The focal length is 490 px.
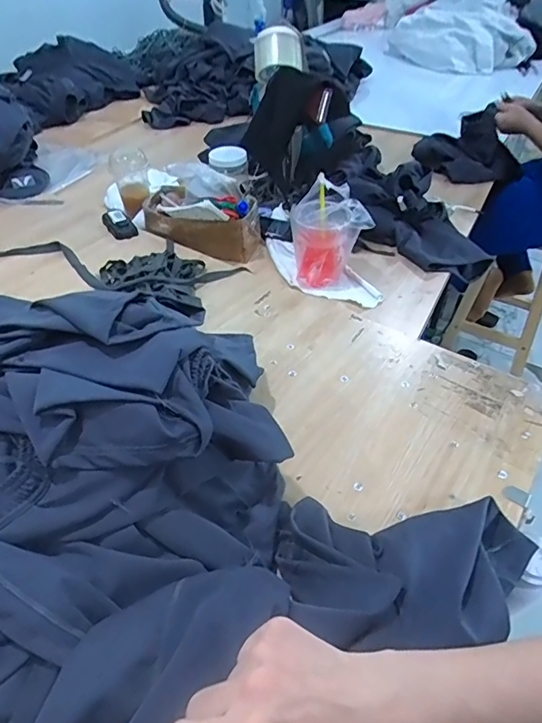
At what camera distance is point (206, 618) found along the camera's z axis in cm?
39.8

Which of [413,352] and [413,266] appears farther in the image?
[413,266]

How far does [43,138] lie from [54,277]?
85.8 centimetres

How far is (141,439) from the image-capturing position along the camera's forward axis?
0.46 metres

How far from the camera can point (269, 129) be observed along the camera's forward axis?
92.5 centimetres

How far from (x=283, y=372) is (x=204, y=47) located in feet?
4.71

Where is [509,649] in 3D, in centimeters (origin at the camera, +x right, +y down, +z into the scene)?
(15.0, 18.1, 30.6)

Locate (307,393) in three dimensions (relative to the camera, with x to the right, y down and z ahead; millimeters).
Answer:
(53, 46, 706)

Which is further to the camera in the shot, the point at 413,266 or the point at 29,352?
the point at 413,266

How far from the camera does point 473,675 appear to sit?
0.28 meters

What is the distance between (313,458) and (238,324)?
0.988ft

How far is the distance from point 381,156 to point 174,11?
1.33 meters

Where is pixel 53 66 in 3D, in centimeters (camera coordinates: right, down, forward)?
(-71.9, -97.6, 161.2)

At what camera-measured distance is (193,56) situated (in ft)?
5.38

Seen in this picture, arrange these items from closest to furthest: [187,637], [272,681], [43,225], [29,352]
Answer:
[272,681] → [187,637] → [29,352] → [43,225]

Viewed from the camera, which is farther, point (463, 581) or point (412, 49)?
point (412, 49)

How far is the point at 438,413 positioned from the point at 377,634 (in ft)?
1.10

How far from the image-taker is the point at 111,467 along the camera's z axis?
0.46m

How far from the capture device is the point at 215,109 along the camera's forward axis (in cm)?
161.2

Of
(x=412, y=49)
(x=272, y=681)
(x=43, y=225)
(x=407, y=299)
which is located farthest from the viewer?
(x=412, y=49)

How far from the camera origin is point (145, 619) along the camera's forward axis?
407mm

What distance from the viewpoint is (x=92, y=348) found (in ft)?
1.67

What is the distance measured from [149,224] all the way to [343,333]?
51.1cm
